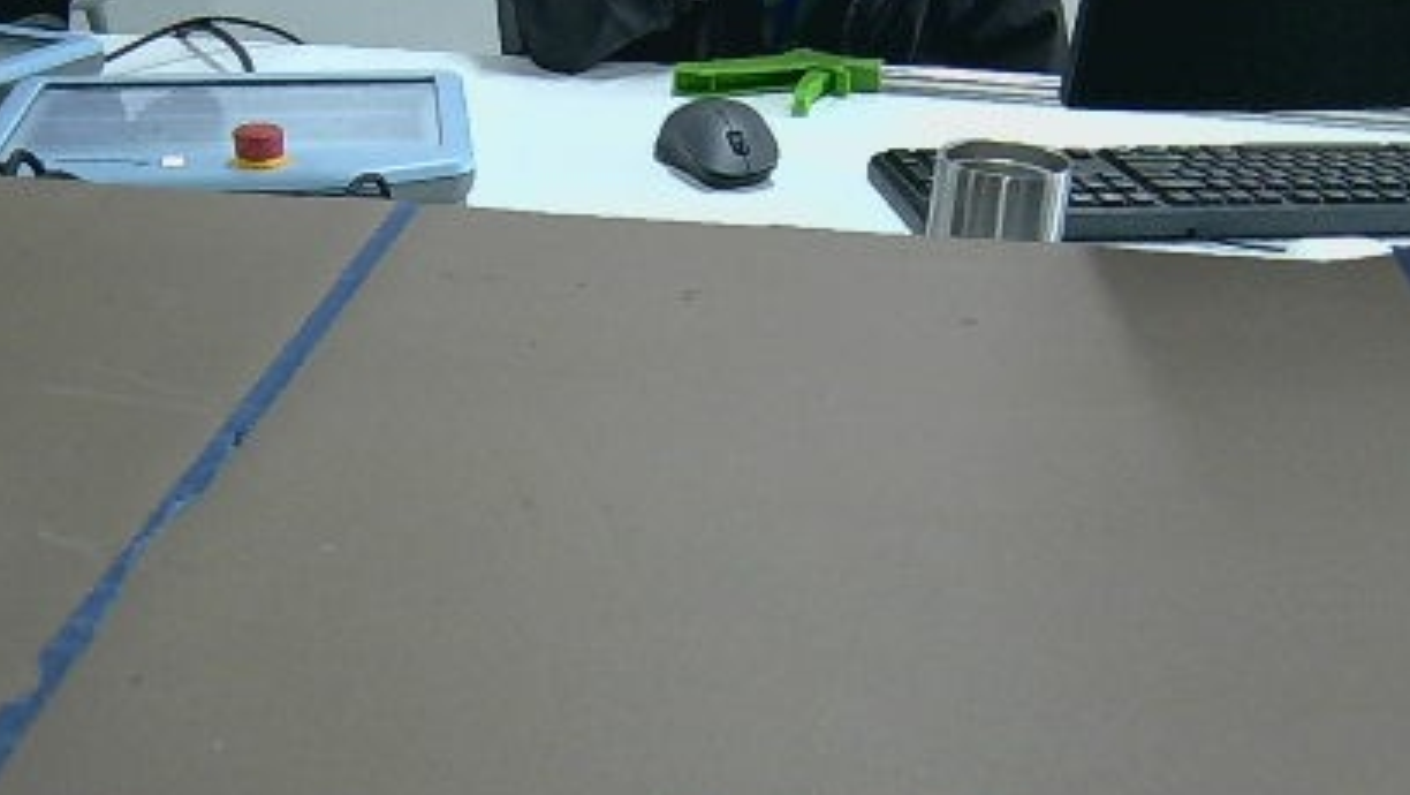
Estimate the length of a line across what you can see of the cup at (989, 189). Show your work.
Real size ≈ 5.4 cm
Opposite edges: (936, 186), (1067, 195)
Size in pixels = √((1067 − 936)² + (195 − 186)²) = 131 px
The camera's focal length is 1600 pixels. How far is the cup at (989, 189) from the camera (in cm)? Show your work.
Distance from the camera = focal length × real size / size in pixels = 1600 × 5.4 / 131 = 66.0 cm
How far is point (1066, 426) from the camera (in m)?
0.499
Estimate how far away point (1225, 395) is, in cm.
52.4
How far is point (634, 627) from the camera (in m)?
0.391
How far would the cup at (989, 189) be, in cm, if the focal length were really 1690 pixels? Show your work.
Distance from the camera = focal length × real size / size in pixels = 1690 × 5.4 / 131 = 69.7 cm
